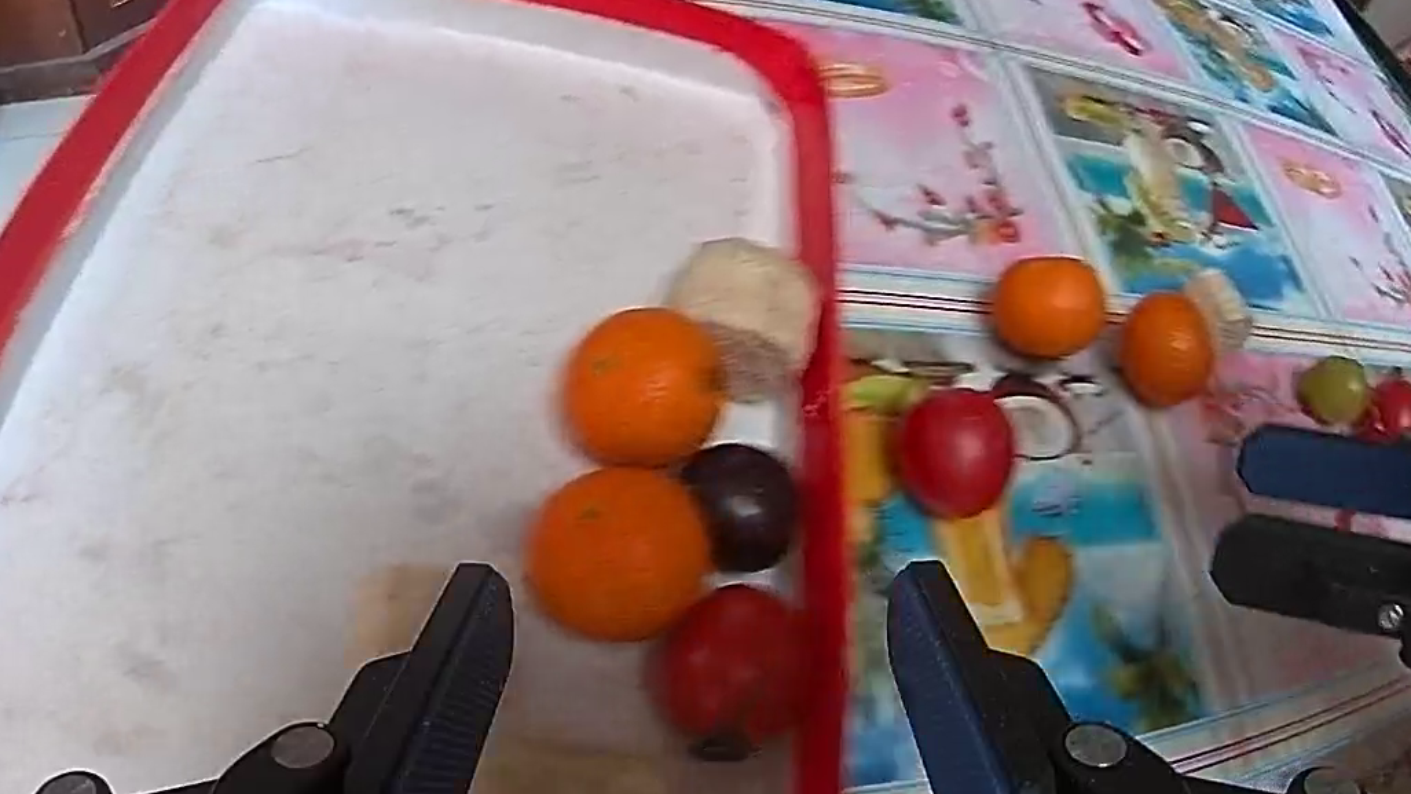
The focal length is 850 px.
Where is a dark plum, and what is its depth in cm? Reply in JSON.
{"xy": [741, 508], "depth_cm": 17.6}
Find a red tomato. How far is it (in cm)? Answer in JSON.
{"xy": [735, 666], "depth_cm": 15.1}
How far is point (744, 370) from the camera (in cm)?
20.2
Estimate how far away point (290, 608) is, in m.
0.156
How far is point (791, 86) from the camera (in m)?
0.270
